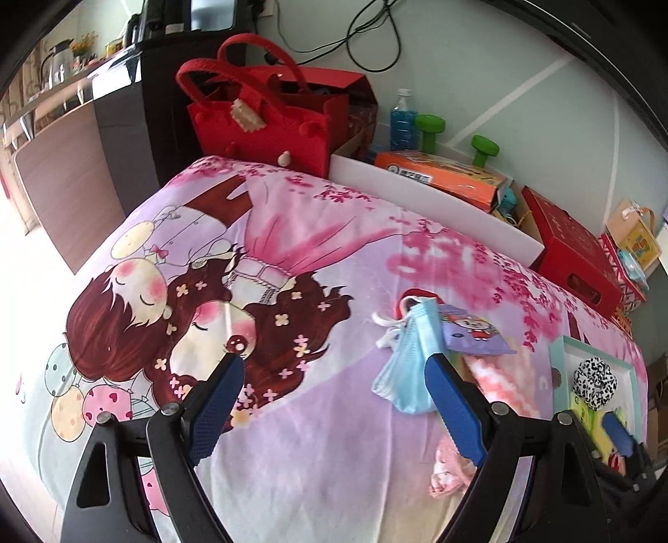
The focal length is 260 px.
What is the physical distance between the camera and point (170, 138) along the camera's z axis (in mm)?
393

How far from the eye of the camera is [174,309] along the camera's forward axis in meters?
0.216

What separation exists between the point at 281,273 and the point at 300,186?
0.173 meters

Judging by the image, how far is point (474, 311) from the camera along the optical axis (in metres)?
0.269

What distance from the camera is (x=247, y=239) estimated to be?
0.929ft

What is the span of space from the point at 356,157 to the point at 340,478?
0.562m

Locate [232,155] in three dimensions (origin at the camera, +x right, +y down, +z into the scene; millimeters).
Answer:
(-193, -256, 423)

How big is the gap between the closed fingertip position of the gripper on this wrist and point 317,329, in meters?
0.099

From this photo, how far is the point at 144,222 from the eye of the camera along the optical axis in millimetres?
256

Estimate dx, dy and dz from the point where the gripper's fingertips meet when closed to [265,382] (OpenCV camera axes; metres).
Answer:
(-0.054, 0.042, 0.062)

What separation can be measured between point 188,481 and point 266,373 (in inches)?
6.30

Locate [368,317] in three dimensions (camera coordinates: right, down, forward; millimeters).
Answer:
(35, 29, 244)

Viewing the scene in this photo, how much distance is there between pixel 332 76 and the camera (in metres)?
0.331

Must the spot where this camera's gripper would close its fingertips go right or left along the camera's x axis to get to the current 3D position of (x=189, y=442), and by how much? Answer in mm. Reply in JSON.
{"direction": "left", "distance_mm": 42}

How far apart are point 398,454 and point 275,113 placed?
0.455 m

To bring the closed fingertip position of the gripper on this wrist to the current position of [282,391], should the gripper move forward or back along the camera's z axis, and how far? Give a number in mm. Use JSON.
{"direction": "forward", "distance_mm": 59}

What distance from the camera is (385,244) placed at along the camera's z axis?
0.312m

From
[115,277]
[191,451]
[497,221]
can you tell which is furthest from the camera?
[497,221]

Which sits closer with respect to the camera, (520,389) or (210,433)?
(210,433)

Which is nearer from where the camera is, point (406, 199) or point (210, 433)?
point (210, 433)

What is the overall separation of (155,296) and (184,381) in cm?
9.4

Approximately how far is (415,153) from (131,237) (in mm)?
545

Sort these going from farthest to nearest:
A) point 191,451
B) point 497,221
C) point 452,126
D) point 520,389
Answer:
point 452,126
point 497,221
point 520,389
point 191,451

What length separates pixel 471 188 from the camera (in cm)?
34.3

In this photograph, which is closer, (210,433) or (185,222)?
(210,433)

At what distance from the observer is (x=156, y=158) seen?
15.36 inches

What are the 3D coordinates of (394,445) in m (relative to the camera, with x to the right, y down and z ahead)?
(0.049, 0.126, 0.172)
